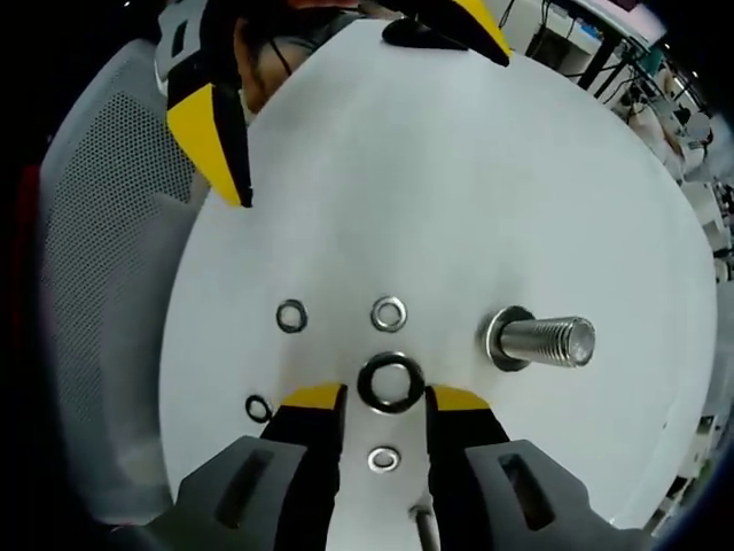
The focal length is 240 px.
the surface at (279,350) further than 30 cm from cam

no

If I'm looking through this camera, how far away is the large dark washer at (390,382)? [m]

0.123 m

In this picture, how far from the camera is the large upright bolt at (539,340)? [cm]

7.8 cm

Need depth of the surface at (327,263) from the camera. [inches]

5.3 in

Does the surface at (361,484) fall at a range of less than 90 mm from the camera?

no

